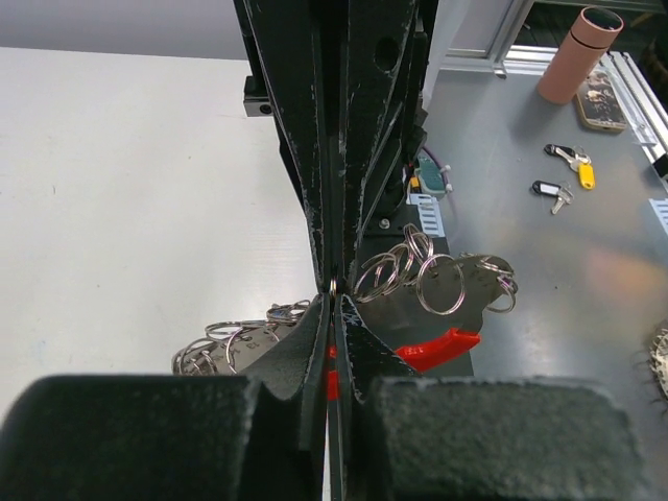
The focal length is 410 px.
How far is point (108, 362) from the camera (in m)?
0.42
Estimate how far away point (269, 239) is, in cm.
51.8
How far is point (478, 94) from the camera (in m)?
0.70
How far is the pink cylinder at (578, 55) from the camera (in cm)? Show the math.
True size ≈ 6.2 cm
Edge pixels: (561, 43), (594, 66)
Size in pixels = √((594 - 561)² + (66 - 43)²) = 40 px
Distance from the camera = focal length × true size / size in pixels = 410 × 6.2 / 40 = 63.5 cm
